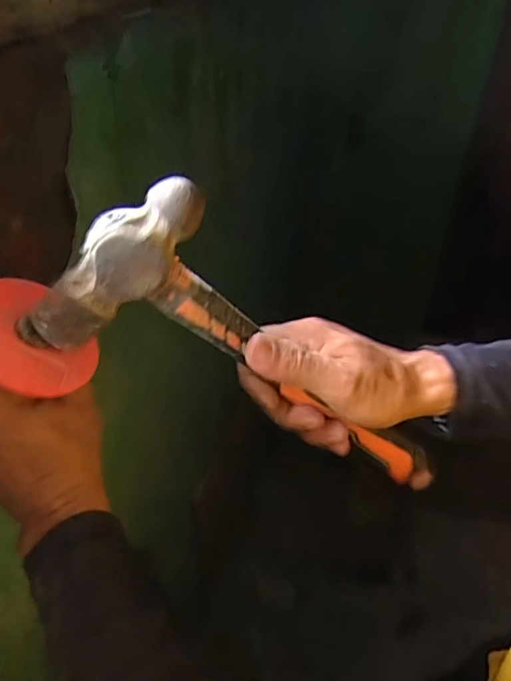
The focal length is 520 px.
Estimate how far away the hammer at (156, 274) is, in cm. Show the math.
Edges: (18, 325), (431, 481)
Actual size across the line of sight ≈ 29.4 cm
Apparent size = √((431 - 18)² + (481 - 325)²) = 441 px
Depth = focal length × actual size / apparent size = 520 × 29.4 / 441 = 34.7 cm
